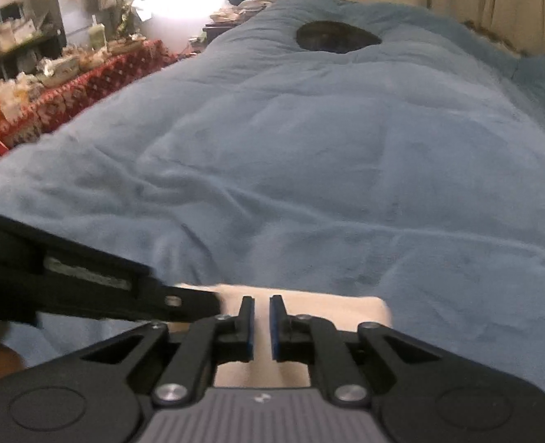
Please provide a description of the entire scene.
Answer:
A rumpled blue cloth covers most of the view, with a dark oval object resting on it towards the back. A black gripper extends into the foreground in front of a pale, cream-coloured object. In the upper left background, various blurred items stand on a surface covered with a red patterned cloth.
In this image, which is closer: the point at 335,309 or the blue blanket at 314,164?
Answer:
Looks like the point at 335,309.
Determine whether point 193,31 is positioned at a distance of less than 1000 millimeters from the camera. (yes/no)
Answer:
no
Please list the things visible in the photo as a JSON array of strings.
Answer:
["black gripper", "pale cream-coloured object", "blue cloth", "dark oval object", "red patterned cloth", "assorted blurred items in the background"]
Which one's further back, point 173,117 or the red cover at 74,96?
Answer:
I'd go with the red cover at 74,96.
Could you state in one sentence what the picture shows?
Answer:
The picture shows a black gripper in front of a pale cream-coloured object on a wide blue cloth, with a cluttered surface covered in red patterned fabric in the background.
